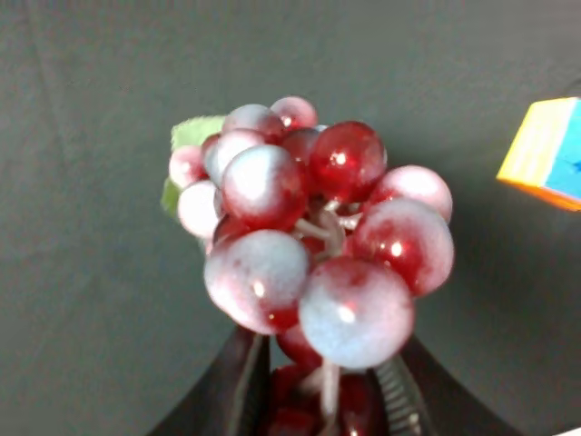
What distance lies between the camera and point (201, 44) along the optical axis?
1.212 feet

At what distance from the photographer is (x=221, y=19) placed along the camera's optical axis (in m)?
0.368

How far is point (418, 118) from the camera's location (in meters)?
0.386

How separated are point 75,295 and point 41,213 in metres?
0.061

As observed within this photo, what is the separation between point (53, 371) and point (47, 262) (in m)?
0.077

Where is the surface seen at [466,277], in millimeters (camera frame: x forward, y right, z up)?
(404, 128, -46)

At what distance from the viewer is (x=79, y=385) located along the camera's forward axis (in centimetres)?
39.0

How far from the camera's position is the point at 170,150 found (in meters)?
0.376

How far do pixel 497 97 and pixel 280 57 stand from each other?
154mm

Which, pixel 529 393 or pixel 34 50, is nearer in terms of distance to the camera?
pixel 34 50

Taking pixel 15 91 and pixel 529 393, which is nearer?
pixel 15 91

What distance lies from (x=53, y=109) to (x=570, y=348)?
40.6 centimetres

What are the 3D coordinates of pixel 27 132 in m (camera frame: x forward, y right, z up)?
(0.367, -0.173, 0.054)

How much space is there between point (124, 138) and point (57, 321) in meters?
0.134

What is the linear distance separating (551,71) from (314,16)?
169mm

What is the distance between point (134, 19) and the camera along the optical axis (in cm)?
36.4

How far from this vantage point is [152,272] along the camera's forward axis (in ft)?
1.263

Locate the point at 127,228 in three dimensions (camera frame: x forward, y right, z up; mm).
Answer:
(380, -111, -9)

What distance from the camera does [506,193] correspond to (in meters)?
0.398

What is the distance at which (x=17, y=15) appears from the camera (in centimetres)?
35.8

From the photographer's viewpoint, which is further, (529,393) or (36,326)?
(529,393)
